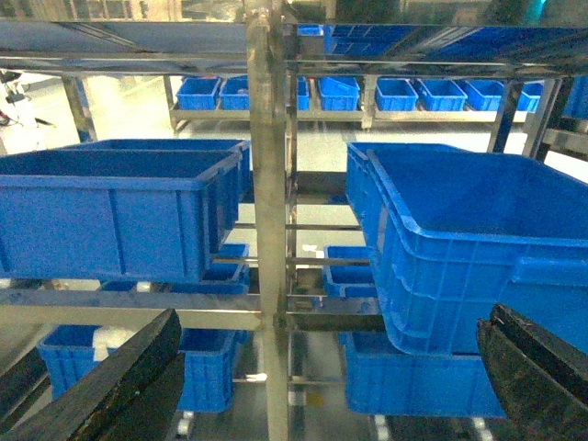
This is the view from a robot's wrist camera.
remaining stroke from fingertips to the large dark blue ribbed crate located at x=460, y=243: 24 cm
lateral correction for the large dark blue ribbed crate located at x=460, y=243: Right
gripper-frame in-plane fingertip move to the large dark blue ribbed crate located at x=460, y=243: Right 16 cm; down 14 cm
